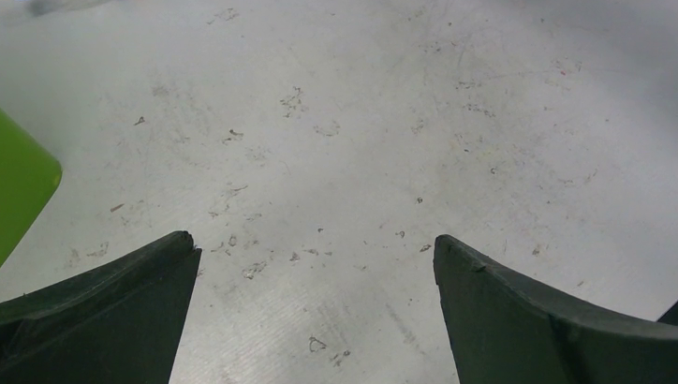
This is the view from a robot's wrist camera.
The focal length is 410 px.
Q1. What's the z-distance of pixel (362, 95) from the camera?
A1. 0.415 m

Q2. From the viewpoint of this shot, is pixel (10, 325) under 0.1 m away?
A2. yes

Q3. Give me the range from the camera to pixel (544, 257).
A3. 0.353 m

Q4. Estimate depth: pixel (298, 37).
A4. 0.443 m

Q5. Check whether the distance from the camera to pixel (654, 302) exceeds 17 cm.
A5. yes

